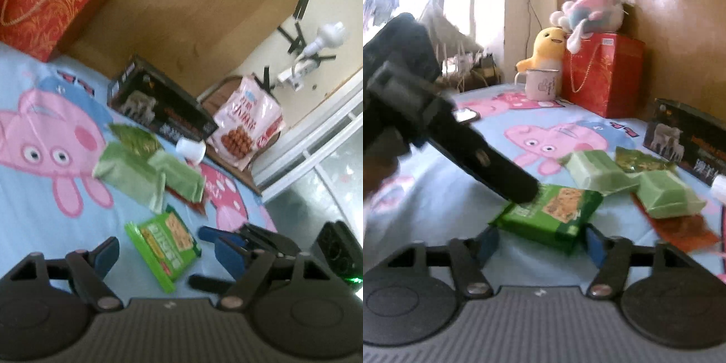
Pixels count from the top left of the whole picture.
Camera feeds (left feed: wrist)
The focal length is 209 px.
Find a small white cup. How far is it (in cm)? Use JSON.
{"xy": [191, 149], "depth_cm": 37.3}
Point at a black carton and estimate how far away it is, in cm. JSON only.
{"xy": [161, 109], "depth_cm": 33.0}
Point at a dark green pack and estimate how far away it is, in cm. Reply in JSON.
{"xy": [136, 138], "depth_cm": 28.3}
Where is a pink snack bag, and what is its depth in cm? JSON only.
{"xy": [245, 125], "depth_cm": 52.1}
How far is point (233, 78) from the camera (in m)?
0.496
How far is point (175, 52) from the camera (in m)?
0.407
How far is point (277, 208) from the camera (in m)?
0.705
